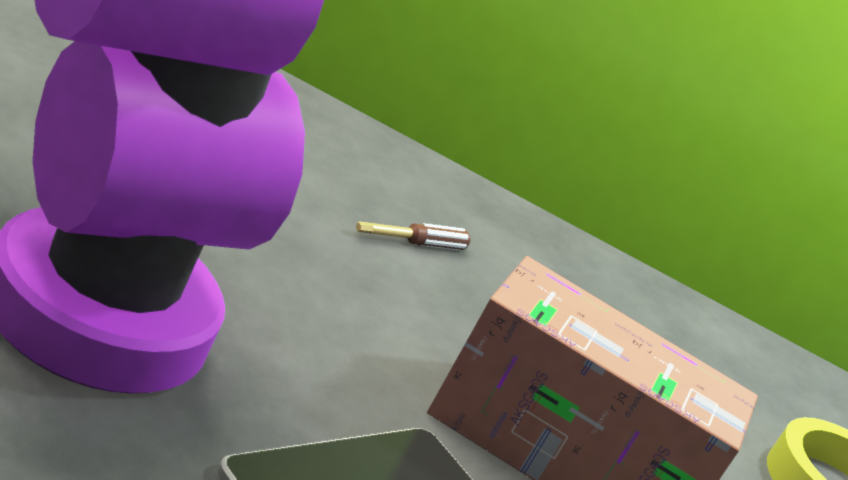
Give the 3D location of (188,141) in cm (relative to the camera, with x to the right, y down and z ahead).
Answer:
(-11.1, -4.6, 73.3)

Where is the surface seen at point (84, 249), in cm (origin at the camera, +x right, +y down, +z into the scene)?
(-16.9, 0.5, 77.1)

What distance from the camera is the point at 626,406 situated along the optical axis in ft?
2.78

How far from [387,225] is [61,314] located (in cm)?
32.6

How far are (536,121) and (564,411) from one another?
1.923 ft

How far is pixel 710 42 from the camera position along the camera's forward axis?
134.9 cm

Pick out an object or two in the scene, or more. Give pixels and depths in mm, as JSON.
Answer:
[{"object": "screwdriver", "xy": [422, 234], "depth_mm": 1054}]

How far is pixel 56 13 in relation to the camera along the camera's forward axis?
0.68m

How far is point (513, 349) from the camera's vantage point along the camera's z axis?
2.824 feet

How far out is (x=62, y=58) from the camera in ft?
2.51

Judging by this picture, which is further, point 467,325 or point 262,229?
point 467,325

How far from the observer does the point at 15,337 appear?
0.77 meters

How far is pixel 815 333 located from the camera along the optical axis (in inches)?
56.28

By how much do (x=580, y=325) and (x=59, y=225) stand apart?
11.70 inches

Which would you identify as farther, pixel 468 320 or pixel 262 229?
pixel 468 320

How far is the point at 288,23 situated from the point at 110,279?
0.17 metres

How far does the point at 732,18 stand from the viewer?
133.7 cm
